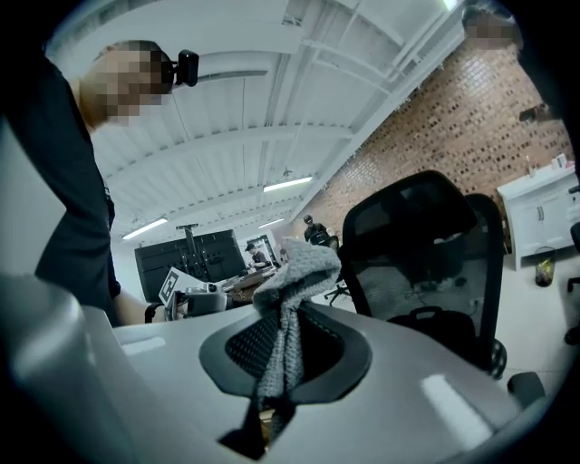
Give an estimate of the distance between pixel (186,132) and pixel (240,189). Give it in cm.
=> 189.0
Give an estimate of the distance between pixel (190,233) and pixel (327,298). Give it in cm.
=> 241.6
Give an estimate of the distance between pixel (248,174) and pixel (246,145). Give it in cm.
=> 80.9
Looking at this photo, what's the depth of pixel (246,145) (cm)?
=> 191.7
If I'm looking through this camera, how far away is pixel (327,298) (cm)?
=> 236.2
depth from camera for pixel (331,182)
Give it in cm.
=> 336.5
